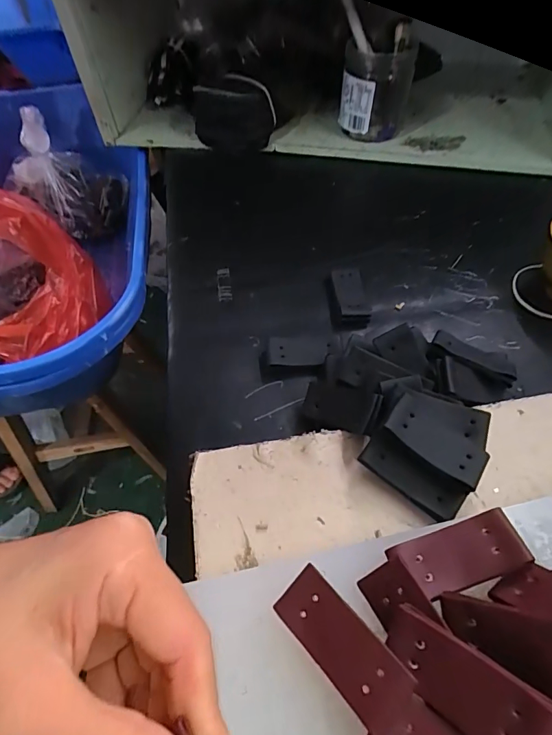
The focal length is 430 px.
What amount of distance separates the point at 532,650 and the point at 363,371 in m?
0.177

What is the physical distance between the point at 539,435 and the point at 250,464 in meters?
0.191

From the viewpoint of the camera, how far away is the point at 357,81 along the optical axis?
507 mm

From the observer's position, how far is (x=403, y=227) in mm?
471

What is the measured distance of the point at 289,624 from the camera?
7.77 inches

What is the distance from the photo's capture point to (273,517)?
0.818 feet

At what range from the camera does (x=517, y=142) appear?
1.785 feet

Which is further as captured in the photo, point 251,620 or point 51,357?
point 51,357

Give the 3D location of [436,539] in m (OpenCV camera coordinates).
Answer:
(0.080, 0.086, 0.212)

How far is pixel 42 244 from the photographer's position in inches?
18.49

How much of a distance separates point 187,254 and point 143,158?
24.5 centimetres

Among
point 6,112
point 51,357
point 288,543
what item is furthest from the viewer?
point 6,112

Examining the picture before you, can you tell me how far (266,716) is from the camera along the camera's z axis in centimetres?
18.1

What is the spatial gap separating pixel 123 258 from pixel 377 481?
611mm

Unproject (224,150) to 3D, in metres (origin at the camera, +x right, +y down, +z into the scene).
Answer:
(-0.069, -0.287, 0.564)

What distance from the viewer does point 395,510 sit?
0.829 ft

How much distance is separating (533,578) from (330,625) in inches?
3.83

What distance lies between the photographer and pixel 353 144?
55.5 centimetres

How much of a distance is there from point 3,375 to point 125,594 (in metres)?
0.323

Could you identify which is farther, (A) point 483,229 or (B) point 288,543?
(A) point 483,229

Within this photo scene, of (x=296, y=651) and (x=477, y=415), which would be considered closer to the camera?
(x=296, y=651)

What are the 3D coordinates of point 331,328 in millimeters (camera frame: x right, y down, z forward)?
(48, -33, 364)

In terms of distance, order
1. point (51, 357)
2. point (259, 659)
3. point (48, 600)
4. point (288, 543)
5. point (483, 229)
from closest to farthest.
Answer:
point (48, 600) → point (259, 659) → point (288, 543) → point (51, 357) → point (483, 229)
